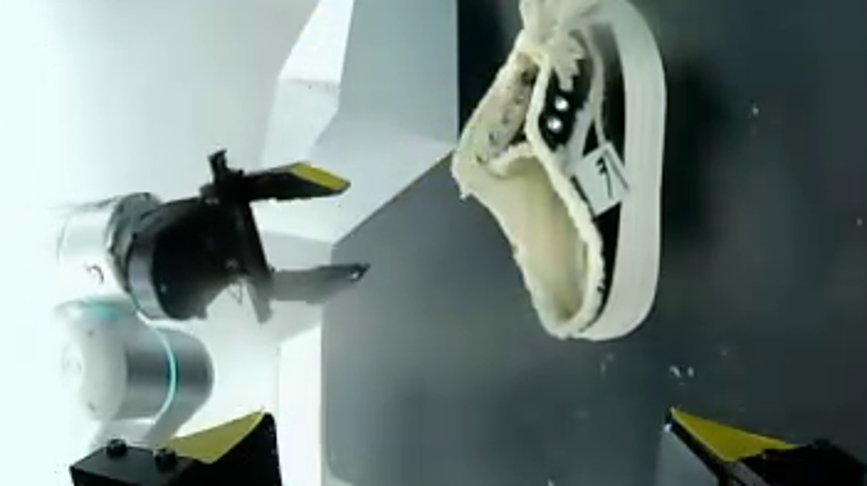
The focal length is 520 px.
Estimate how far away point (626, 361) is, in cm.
32.6
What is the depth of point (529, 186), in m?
0.35
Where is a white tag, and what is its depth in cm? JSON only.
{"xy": [598, 173], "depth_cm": 30.1}
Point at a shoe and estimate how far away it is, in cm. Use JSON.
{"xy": [559, 146], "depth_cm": 29.5}
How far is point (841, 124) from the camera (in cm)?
22.3
